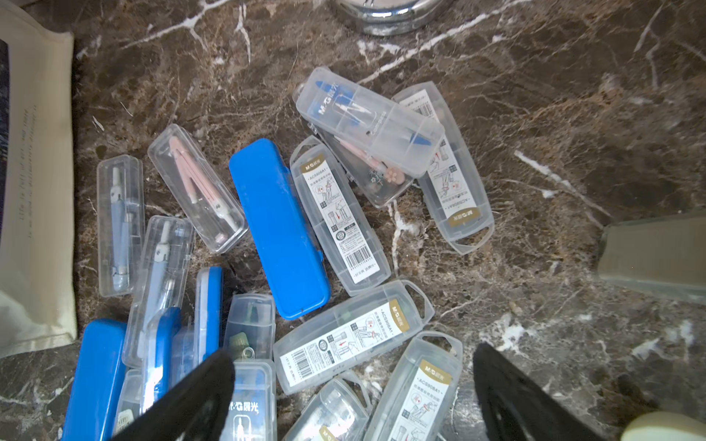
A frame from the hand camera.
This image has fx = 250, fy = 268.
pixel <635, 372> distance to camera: 7.1 inches
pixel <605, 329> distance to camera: 7.3 inches
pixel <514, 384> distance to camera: 2.8 inches
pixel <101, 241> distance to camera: 10.2 inches
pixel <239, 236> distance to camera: 9.6 inches
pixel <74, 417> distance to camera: 9.4 inches
